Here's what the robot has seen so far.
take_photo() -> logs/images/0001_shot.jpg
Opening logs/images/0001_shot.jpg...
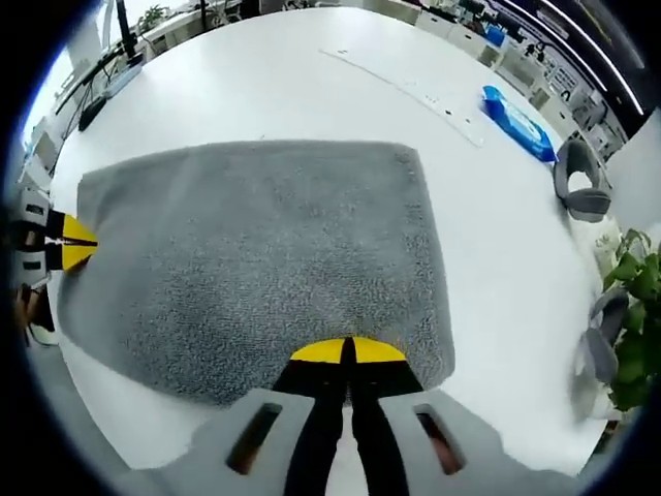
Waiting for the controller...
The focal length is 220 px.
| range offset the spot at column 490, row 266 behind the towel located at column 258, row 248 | 29 mm. |
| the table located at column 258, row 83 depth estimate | 199 mm. |
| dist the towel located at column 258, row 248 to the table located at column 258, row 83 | 213 mm. |
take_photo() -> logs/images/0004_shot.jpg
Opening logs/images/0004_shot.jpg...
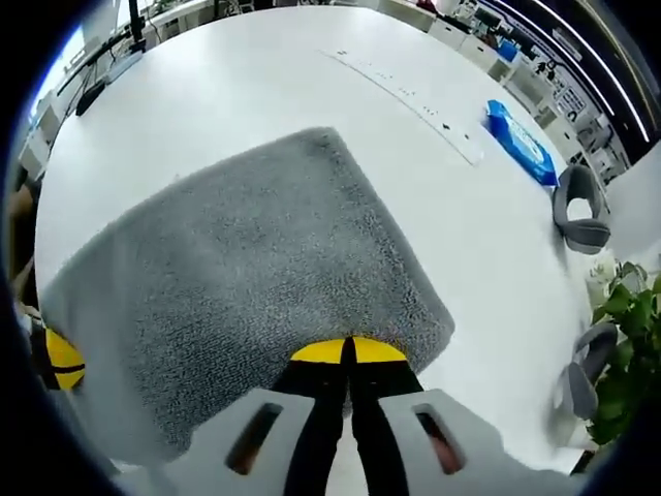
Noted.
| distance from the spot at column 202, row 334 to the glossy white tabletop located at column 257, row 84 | 245 mm. |
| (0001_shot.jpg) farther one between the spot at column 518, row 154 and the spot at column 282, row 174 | The spot at column 518, row 154. |
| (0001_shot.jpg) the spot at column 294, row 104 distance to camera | 187 mm. |
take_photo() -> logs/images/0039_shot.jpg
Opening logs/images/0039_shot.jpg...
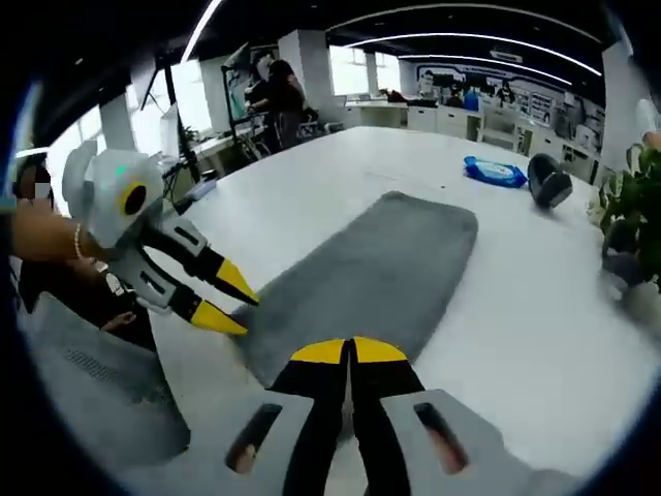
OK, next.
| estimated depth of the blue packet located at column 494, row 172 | 441 mm. |
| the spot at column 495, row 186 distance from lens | 428 mm. |
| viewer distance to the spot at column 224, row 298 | 260 mm. |
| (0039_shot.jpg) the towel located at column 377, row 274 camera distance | 261 mm. |
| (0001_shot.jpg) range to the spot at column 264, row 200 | 139 mm. |
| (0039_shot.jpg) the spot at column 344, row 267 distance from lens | 280 mm. |
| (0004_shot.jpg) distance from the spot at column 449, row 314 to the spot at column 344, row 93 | 238 mm. |
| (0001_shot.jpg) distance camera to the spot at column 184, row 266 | 115 mm. |
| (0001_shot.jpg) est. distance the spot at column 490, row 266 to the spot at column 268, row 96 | 275 mm. |
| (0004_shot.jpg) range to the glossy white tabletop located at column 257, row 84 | 185 mm. |
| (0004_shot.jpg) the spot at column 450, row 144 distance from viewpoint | 210 mm. |
